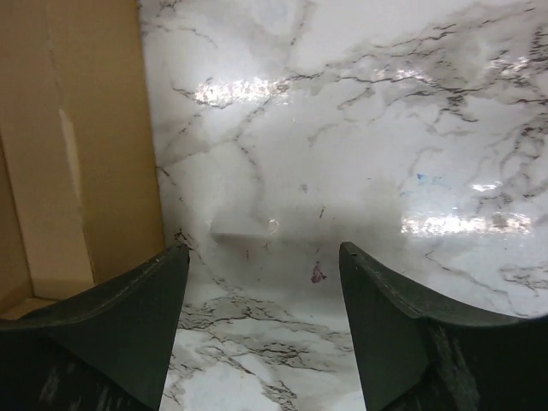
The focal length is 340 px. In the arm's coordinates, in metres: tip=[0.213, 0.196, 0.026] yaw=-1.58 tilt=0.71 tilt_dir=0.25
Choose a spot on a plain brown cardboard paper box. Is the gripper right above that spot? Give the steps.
Plain brown cardboard paper box: pixel (79, 186)
Where the gripper would land: (270, 242)
Error right in the picture ≈ -0.054 m
Error up in the picture ≈ 0.034 m
Picture right, in the arm's axes = (cos(yaw), sin(yaw)) = (cos(-1.58), sin(-1.58)) = (-0.009, -1.000)
Picture up, in the arm's axes = (-sin(yaw), cos(yaw)) = (1.000, -0.009)
Move = error right * picture right + error up * picture up = -0.054 * (-0.009, -1.000) + 0.034 * (1.000, -0.009) = (0.034, 0.054) m
Target = tip + move = (0.213, 0.196) + (0.034, 0.054) = (0.247, 0.250) m
Length of the move = sqrt(0.034^2 + 0.054^2) = 0.064 m
Lined up (within 0.02 m)? 0.064 >= 0.02, so no
